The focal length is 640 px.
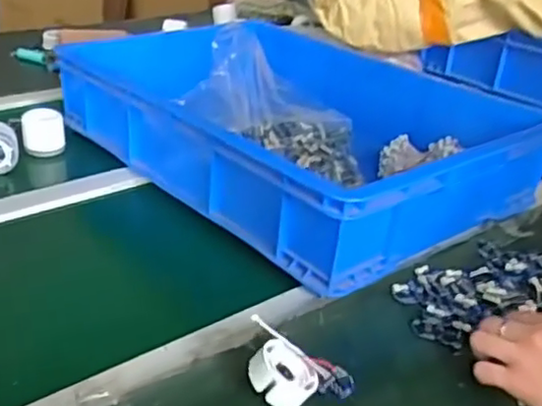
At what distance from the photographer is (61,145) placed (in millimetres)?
915

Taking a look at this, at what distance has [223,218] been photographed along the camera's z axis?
2.461 ft

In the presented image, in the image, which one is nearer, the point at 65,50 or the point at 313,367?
the point at 313,367

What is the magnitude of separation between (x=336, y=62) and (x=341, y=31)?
0.17m

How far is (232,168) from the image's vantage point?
711 mm

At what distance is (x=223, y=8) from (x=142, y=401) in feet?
4.15

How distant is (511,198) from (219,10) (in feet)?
3.25

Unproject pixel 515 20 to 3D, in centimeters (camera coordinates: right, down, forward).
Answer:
(42.9, -31.9, 121.7)

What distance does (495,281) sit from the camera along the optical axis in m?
0.69

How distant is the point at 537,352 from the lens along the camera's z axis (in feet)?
1.75

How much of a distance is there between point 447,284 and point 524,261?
124 mm

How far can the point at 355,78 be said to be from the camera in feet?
3.55

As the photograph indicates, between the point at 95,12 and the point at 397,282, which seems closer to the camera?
the point at 397,282

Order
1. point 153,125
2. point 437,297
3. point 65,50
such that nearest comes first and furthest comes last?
point 437,297 → point 153,125 → point 65,50

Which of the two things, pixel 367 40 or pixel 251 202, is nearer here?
pixel 251 202

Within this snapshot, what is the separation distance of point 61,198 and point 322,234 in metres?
0.37

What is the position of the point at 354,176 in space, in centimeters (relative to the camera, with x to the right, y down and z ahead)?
(10.6, -3.3, 84.0)

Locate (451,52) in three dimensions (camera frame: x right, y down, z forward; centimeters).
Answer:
(35.8, -29.9, 136.5)

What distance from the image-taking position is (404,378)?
57.2 cm

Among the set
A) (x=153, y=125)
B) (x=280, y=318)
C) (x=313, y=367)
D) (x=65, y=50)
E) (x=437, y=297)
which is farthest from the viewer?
(x=65, y=50)

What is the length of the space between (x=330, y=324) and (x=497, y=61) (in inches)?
34.29

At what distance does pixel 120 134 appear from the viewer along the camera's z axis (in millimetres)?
881

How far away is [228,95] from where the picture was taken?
87.3 centimetres
